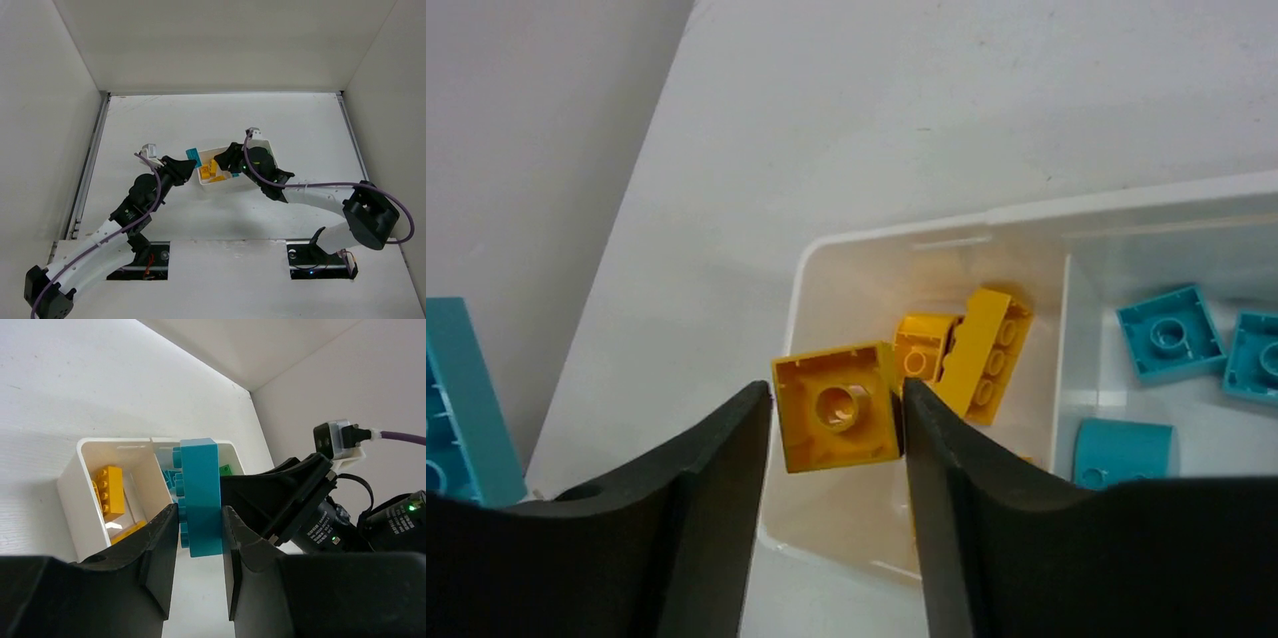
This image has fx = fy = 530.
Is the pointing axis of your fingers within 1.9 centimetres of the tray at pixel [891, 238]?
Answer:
no
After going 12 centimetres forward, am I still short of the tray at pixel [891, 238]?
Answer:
no
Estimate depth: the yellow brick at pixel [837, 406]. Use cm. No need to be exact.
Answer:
14 centimetres
